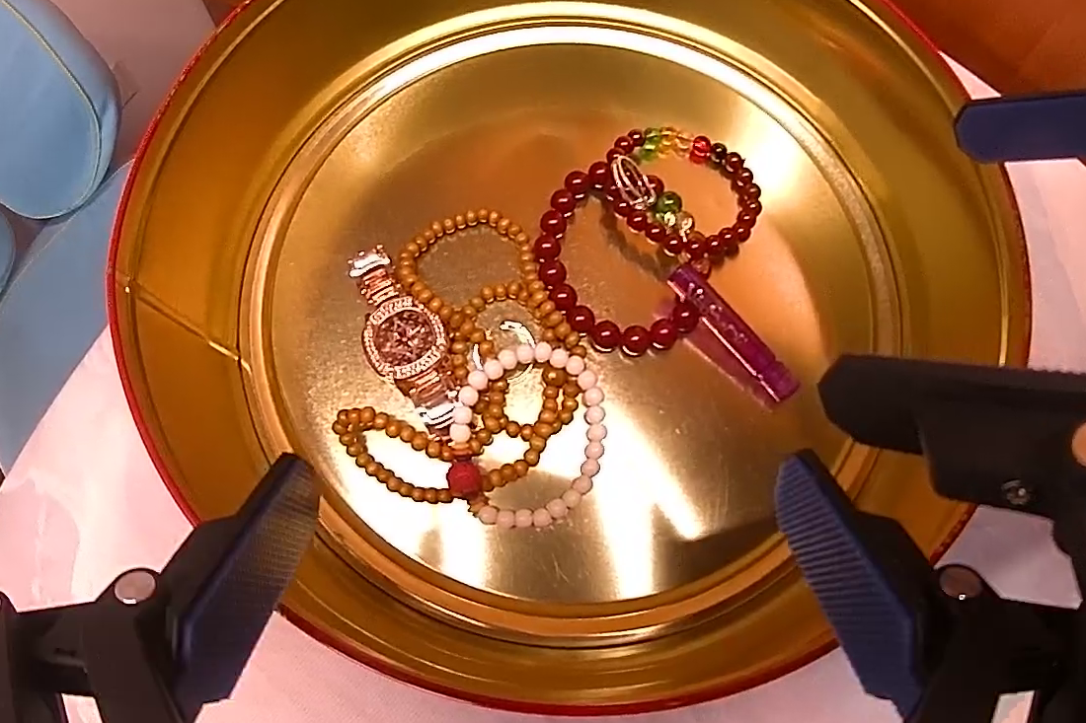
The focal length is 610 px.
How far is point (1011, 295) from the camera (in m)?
0.136
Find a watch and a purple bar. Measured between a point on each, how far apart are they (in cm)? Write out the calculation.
Watch: at (405, 337), depth: about 20.2 cm
Purple bar: at (718, 315), depth: about 20.5 cm
Offset in the image plane: about 10.8 cm
Depth offset = 20.5 - 20.2 = 0.3 cm
Straight-line distance = sqrt(offset in the image plane^2 + depth offset^2) = sqrt(10.8^2 + 0.3^2) = 10.8 cm
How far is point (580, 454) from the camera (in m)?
0.194
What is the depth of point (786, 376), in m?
0.201
